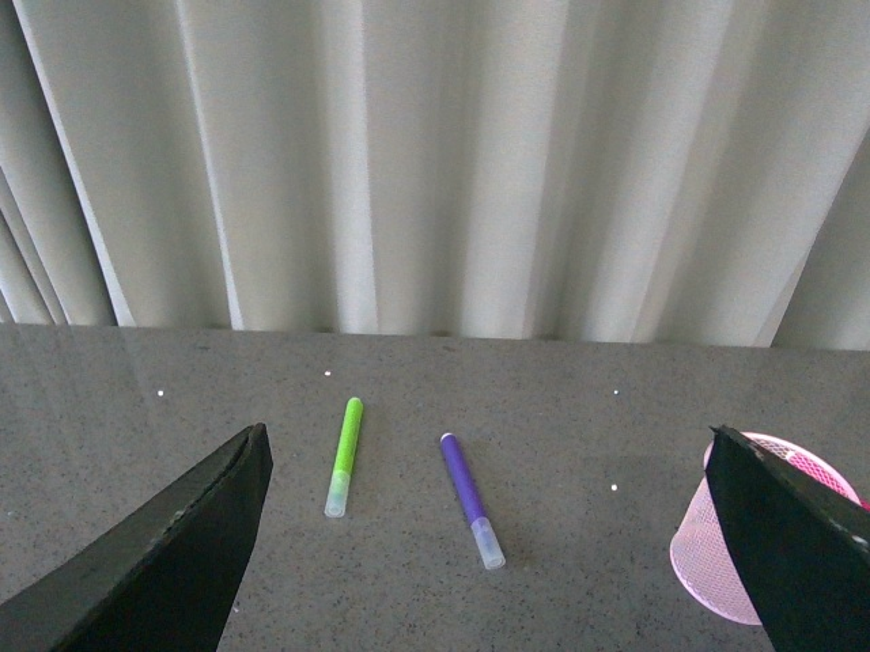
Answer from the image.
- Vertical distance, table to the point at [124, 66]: 11 inches
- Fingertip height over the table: 11 inches
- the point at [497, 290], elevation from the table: 3 inches
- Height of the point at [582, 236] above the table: 5 inches
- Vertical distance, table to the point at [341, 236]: 5 inches
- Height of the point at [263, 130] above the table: 9 inches
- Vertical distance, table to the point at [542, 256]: 4 inches
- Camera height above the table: 14 inches
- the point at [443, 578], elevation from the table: 0 inches
